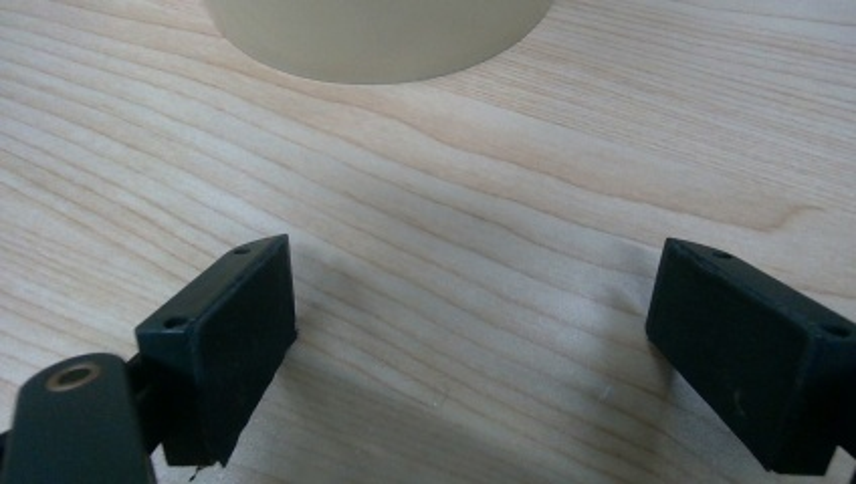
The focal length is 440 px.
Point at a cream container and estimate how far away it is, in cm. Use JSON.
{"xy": [378, 35], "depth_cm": 12.3}
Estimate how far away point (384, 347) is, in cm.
10.0
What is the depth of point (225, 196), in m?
0.12
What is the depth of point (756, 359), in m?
0.07
